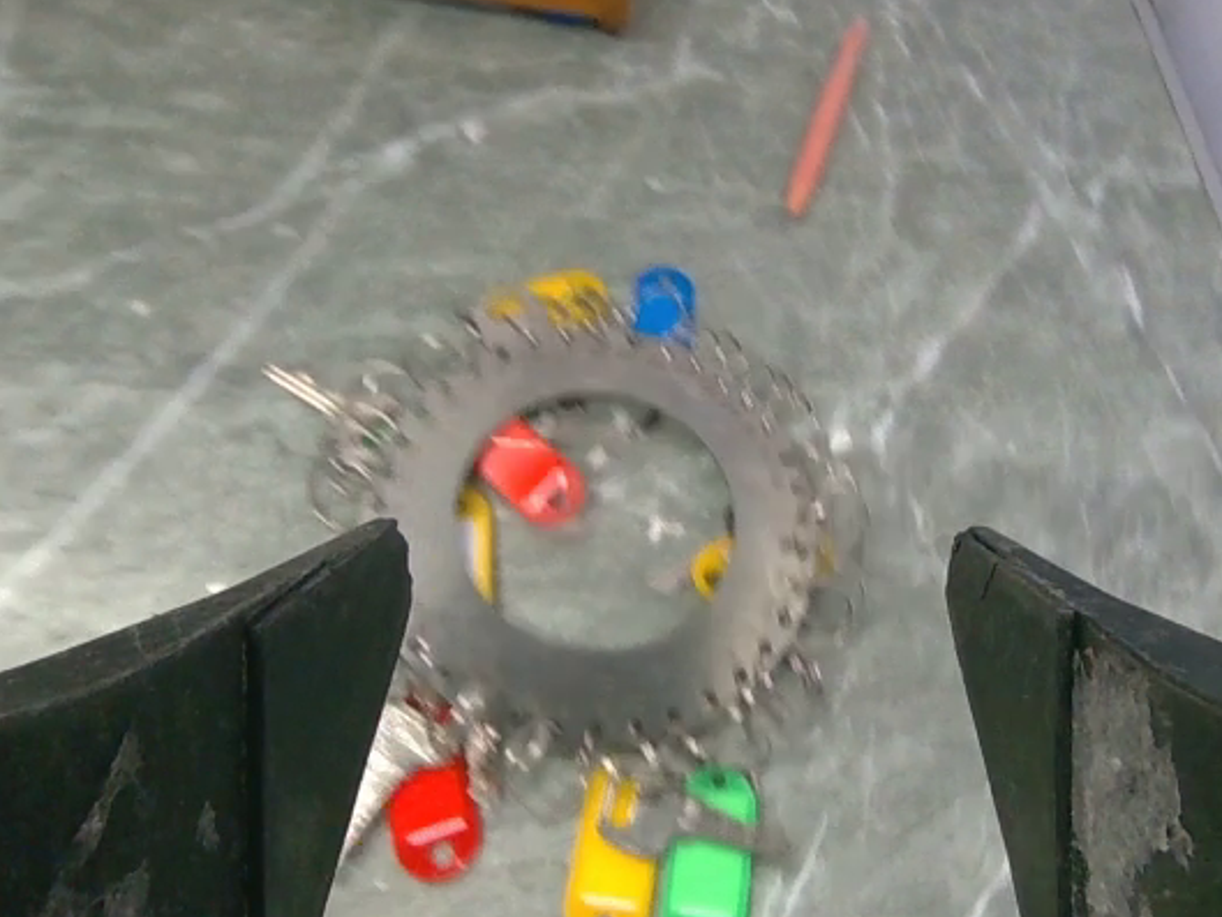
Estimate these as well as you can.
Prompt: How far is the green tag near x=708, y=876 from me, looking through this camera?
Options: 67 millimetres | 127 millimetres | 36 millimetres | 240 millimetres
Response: 240 millimetres

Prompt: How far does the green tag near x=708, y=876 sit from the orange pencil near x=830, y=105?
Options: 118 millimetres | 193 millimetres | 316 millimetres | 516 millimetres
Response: 316 millimetres

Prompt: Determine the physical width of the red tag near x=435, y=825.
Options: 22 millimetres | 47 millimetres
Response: 22 millimetres

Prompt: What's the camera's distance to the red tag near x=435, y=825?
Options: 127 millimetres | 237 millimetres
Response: 237 millimetres

